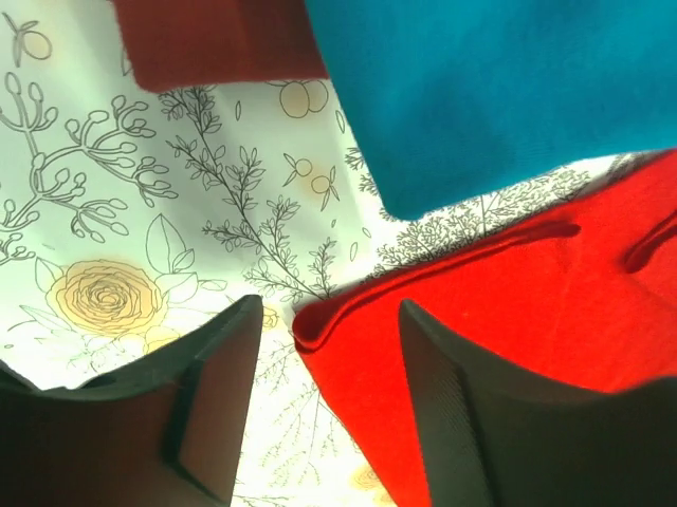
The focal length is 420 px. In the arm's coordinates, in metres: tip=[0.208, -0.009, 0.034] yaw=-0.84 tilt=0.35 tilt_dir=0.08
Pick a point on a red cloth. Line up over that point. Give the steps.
Red cloth: at (569, 293)
Spot straight below the gripper: (315, 270)
Error right in the image ≈ 0.124 m
Error up in the image ≈ -0.028 m
Image right, in the arm's axes = (cos(yaw), sin(yaw)) = (cos(-0.84), sin(-0.84)) = (0.667, -0.745)
Image up, in the arm's axes = (-sin(yaw), cos(yaw)) = (0.745, 0.667)
Move = error right * image right + error up * image up = 0.124 * (0.667, -0.745) + (-0.028) * (0.745, 0.667) = (0.062, -0.111) m
New position = tip + move = (0.208, -0.009) + (0.062, -0.111) = (0.270, -0.120) m
Distance to move = sqrt(0.062^2 + (-0.111)^2) = 0.127 m
Lined up before moving (within 0.02 m)? 0.127 >= 0.02, so no
